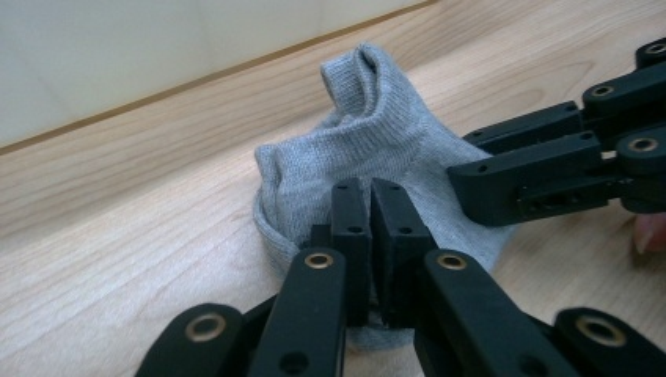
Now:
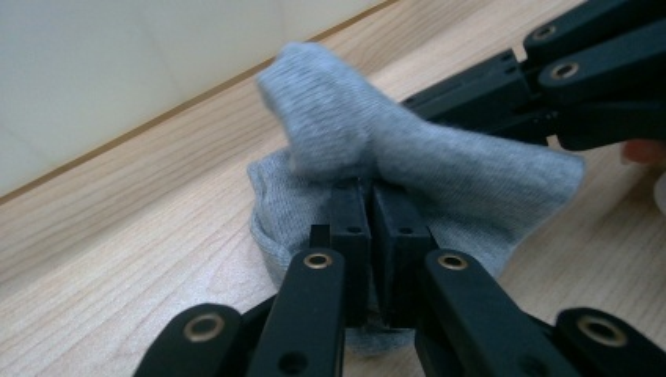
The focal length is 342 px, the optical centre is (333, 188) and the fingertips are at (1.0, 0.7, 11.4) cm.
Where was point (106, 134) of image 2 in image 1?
[131, 94]
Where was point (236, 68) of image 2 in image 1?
[269, 47]
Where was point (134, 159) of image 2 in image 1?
[157, 124]
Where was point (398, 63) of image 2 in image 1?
[425, 67]
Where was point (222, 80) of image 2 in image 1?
[253, 57]
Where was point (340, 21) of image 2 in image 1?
[373, 16]
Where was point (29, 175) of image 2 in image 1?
[46, 125]
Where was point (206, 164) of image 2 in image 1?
[233, 139]
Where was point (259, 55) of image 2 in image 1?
[294, 39]
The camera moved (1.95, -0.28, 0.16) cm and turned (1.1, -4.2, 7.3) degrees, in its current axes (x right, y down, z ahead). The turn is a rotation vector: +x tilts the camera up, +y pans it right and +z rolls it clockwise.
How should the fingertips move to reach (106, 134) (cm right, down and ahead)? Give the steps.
Same point in image 1: (131, 94)
Lens distortion: small
Corrected for the turn = (131, 94) rotated by (-1.1, 4.2, -7.3) degrees = (155, 128)
Disparity in x = 155 − 106 = 49 px
Pixels from centre = 155 − 333 = -178 px
Depth = (focal length × move right − pixels from centre × move ahead) ÷ disparity = (342 × 1.95 − (-178) × 0.16) ÷ 49 = (666.9 − (-28.48)) ÷ 49 = 695.38 ÷ 49 = 14.2 cm
Right of the camera = (x − centre x) × depth ÷ focal length = (106 − 333) × 14.2 ÷ 342 = -9.4 cm
Down from the camera = (y − centre y) × depth ÷ focal length = (134 − 188) × 14.2 ÷ 342 = -2.2 cm
Offset = (right, down, depth) − fingertips = (-9.4, -2.2, 14.2) − (1.0, 0.7, 11.4) = (-10.4, -2.9, 2.8) cm
Between the fingers? no
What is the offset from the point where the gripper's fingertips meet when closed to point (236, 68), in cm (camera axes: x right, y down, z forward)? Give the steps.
Same point in image 1: (269, 47)
Lens distortion: small
Corrected for the turn = (269, 47) rotated by (-1.1, 4.2, -7.3) degrees = (278, 64)
Disparity in x = 278 − 236 = 42 px
Pixels from centre = 278 − 333 = -55 px
Depth = (focal length × move right − pixels from centre × move ahead) ÷ disparity = (342 × 1.95 − (-55) × 0.16) ÷ 42 = (666.9 − (-8.8)) ÷ 42 = 675.7 ÷ 42 = 16.1 cm
Right of the camera = (x − centre x) × depth ÷ focal length = (236 − 333) × 16.1 ÷ 342 = -4.6 cm
Down from the camera = (y − centre y) × depth ÷ focal length = (68 − 188) × 16.1 ÷ 342 = -5.6 cm
Offset = (right, down, depth) − fingertips = (-4.6, -5.6, 16.1) − (1.0, 0.7, 11.4) = (-5.6, -6.3, 4.7) cm
Between the fingers? no
